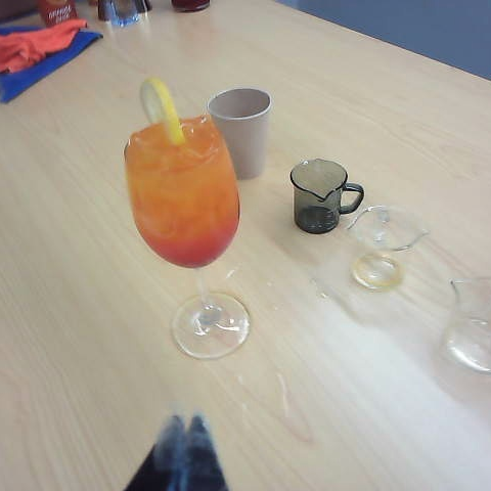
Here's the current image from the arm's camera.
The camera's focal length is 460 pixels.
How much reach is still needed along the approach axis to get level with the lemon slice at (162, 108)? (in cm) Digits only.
23.5
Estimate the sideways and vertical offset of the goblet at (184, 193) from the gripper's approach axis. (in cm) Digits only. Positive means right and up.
(-2.5, -4.2)
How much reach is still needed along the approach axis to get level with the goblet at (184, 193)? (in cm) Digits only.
19.9
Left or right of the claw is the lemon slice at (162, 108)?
left
